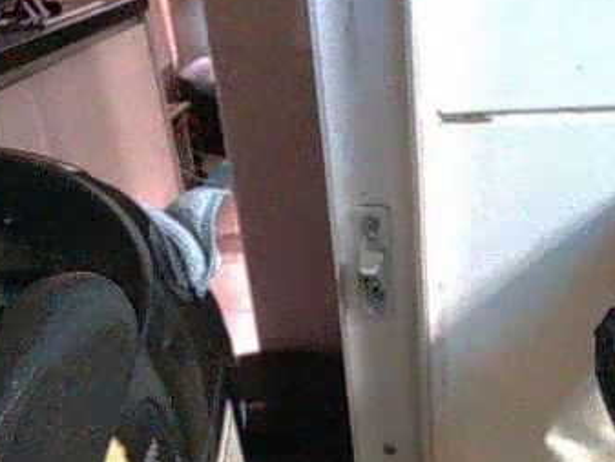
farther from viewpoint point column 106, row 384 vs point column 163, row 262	Point column 163, row 262.
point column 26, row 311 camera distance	8.4 centimeters.
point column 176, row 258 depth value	28.3 centimeters.
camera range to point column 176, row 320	25.7 centimeters.
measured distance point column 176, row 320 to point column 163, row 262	2.6 centimeters.
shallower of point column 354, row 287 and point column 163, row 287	Point column 163, row 287.
